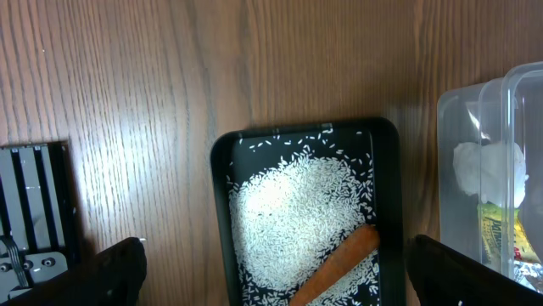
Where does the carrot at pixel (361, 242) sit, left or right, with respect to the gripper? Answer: Hmm, right.
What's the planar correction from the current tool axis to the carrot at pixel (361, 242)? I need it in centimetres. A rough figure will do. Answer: The in-plane displacement from the gripper axis to the carrot at pixel (361, 242) amounts to 10 cm to the right and 15 cm down.
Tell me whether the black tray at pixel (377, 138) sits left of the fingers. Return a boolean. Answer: False
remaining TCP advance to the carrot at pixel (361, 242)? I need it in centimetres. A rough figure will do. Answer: Close to 16 cm.
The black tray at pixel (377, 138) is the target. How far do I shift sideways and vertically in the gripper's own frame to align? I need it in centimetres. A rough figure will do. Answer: It's 12 cm to the right and 5 cm down.
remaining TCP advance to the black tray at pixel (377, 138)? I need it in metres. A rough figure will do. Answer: About 0.21 m, forward only.
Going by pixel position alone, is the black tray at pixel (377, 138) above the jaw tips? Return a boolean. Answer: True.
